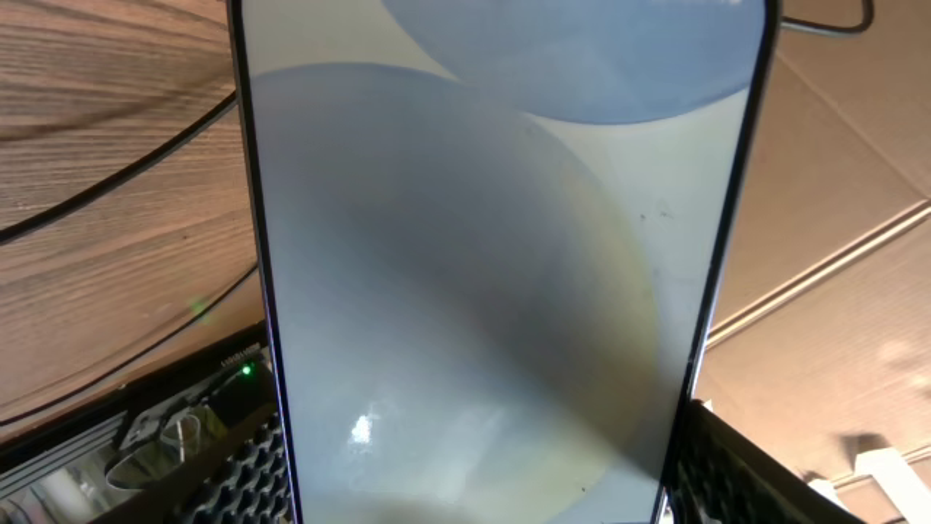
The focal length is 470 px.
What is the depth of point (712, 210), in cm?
7.1
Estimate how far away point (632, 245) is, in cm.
7.3
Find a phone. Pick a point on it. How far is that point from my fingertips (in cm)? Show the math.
Where the fingertips would meet: pixel (462, 430), depth ≈ 9.5 cm
Phone: pixel (499, 140), depth ≈ 6.8 cm
Forward = object depth − fingertip depth = 6.8 − 9.5 = -2.7 cm
Right of the fingertips ≈ 0.6 cm
Down from the fingertips ≈ -5.1 cm
Straight-line distance = √(forward² + right² + down²) = √((-2.7)² + 0.6² + (-5.1)²) = 5.8 cm
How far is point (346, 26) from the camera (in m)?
0.063
